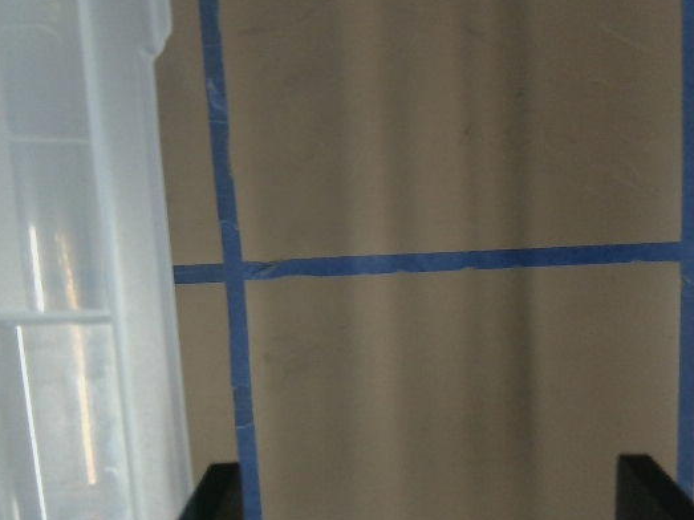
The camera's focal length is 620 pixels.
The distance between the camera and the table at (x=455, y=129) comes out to 0.308 meters.
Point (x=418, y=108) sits 0.307 meters from the camera.
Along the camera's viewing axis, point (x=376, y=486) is 0.341 meters out.
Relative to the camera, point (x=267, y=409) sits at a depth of 0.337 meters.
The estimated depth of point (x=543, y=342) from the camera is 0.323 meters.
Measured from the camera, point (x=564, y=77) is 0.301 meters away.
